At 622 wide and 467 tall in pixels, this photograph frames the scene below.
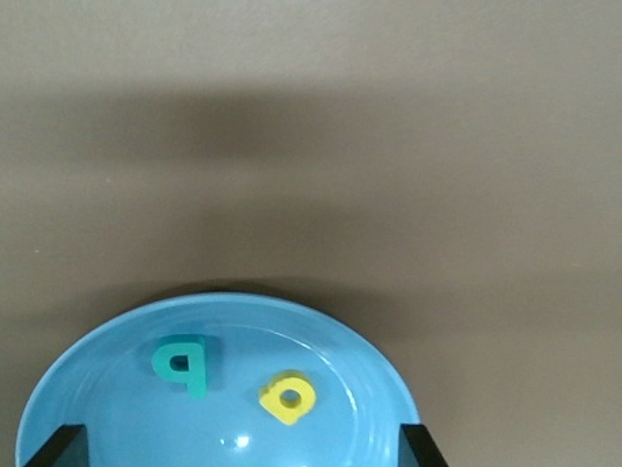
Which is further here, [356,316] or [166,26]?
[356,316]

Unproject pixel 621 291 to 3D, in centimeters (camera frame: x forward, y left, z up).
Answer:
(28.1, -16.1, -3.0)

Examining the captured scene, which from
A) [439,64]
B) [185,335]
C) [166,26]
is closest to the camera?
[166,26]

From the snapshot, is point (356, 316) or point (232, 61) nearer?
point (232, 61)

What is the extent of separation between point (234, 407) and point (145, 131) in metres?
0.145

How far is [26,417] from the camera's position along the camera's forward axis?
0.755ft

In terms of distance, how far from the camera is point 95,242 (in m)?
0.233

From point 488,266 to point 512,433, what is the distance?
0.109 meters

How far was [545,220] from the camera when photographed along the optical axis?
0.261 m

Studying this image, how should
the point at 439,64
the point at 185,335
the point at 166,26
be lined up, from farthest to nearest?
the point at 185,335, the point at 439,64, the point at 166,26

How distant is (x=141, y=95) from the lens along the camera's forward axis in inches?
8.44

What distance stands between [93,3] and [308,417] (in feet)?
0.715

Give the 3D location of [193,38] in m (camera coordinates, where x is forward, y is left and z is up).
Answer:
(0.210, 0.048, 0.079)

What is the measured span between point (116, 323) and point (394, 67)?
162mm

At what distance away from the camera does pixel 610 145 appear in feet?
0.826

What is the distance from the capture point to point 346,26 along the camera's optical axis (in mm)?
217

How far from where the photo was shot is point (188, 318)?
0.798ft

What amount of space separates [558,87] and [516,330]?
0.123 meters

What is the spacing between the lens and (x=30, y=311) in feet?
0.786

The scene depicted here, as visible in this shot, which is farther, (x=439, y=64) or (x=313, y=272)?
(x=313, y=272)

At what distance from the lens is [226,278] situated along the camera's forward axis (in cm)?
24.8

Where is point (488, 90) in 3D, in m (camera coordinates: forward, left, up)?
(0.235, -0.077, 0.063)

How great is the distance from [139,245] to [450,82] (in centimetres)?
15.5
